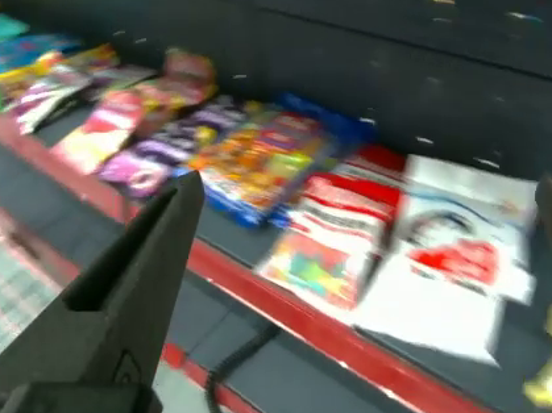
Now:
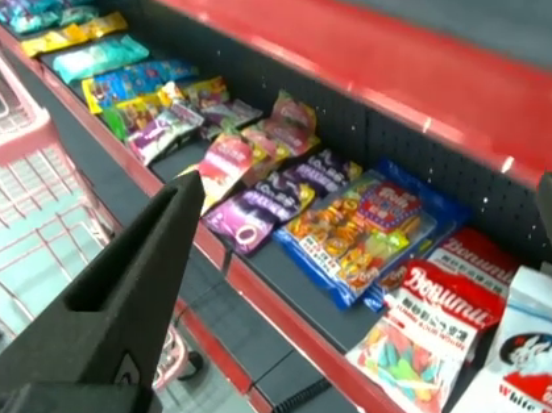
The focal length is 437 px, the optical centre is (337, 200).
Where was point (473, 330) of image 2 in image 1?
[375, 220]
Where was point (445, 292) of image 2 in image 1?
[347, 193]
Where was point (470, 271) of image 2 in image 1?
[372, 176]
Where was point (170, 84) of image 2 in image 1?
[50, 55]
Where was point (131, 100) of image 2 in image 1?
[5, 73]
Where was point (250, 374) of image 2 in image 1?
[183, 345]
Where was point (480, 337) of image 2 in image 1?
[383, 227]
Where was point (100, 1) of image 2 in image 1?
out of view
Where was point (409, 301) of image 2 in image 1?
[312, 208]
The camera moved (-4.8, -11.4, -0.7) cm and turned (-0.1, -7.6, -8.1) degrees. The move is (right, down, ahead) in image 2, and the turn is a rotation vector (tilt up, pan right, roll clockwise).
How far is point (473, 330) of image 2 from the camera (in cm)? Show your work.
Match in image 1: (375, 220)
Lens distortion: small
Without the rotation = (375, 220) rotated by (0.1, 7.6, 8.1) degrees = (431, 229)
Shift in y = 229 - 330 = -101 px
Pixels from centre = 229 - 200 = 29 px
Depth = (focal length * move down - pixels from centre * move ahead) / shift = (437 * (-11.4) - 29 * (-0.7)) / (-101) = (-4981.8 - (-20.3)) / (-101) = -4961.5 / (-101) = 49.1 cm
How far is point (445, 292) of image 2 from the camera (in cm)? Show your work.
Match in image 1: (347, 193)
Lens distortion: small
Without the rotation = (347, 193) rotated by (0.1, 7.6, 8.1) degrees = (406, 198)
Shift in y = 198 - 292 = -94 px
Pixels from centre = 198 - 200 = -2 px
Depth = (focal length * move down - pixels from centre * move ahead) / shift = (437 * (-11.4) - (-2) * (-0.7)) / (-94) = (-4981.8 - 1.4) / (-94) = -4983.2 / (-94) = 53.0 cm
